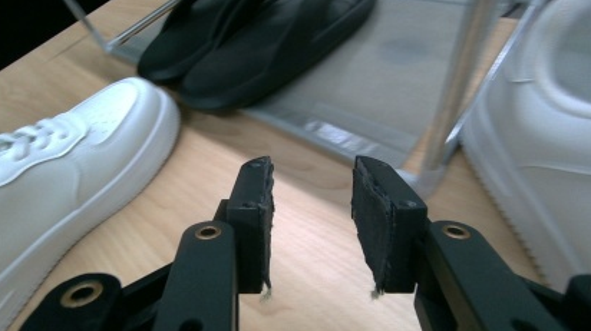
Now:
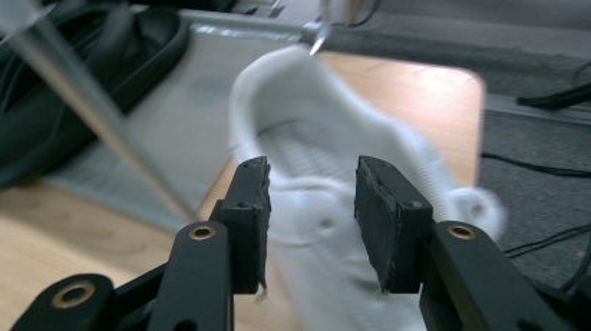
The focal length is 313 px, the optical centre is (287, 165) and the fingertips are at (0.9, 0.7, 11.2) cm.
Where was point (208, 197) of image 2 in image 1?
[416, 148]
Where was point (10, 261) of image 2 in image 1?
[219, 176]
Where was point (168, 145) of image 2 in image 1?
[365, 96]
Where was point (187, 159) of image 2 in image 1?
[387, 111]
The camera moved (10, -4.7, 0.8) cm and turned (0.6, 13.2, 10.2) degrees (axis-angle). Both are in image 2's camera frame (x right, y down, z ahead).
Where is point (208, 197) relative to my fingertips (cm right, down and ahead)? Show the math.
In image 1: (416, 148)
Lens distortion: small
With the camera's turn undone = (416, 148) rotated by (-0.6, -13.2, -10.2) degrees = (334, 137)
Shift in x = 334 - 208 = 126 px
Pixels from centre = 334 - 287 = 47 px
Depth = (focal length * move right - pixels from centre * move ahead) / shift = (313 * 10 - 47 * 0.8) / 126 = (3130 - 37.6) / 126 = 3092.4 / 126 = 24.5 cm
Right of the camera = (x - centre x) * depth / focal length = (208 - 287) * 24.5 / 313 = -6.2 cm
Down from the camera = (y - centre y) * depth / focal length = (197 - 165) * 24.5 / 313 = 2.5 cm
Offset = (right, down, depth) - fingertips = (-6.2, 2.5, 24.5) - (0.9, 0.7, 11.2) = (-7.1, 1.8, 13.3) cm
Between the fingers? no
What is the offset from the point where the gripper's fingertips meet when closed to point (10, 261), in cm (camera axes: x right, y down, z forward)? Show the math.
In image 1: (219, 176)
Lens distortion: small
With the camera's turn undone = (219, 176) rotated by (-0.6, -13.2, -10.2) degrees = (142, 200)
Shift in x = 142 - 10 = 132 px
Pixels from centre = 142 - 287 = -145 px
Depth = (focal length * move right - pixels from centre * move ahead) / shift = (313 * 10 - (-145) * 0.8) / 132 = (3130 - (-116)) / 132 = 3246 / 132 = 24.6 cm
Right of the camera ~ -22.0 cm
Down from the camera ~ 7.6 cm
Offset = (right, down, depth) - fingertips = (-22.0, 7.6, 24.6) - (0.9, 0.7, 11.2) = (-22.9, 6.9, 13.4) cm
Between the fingers? no
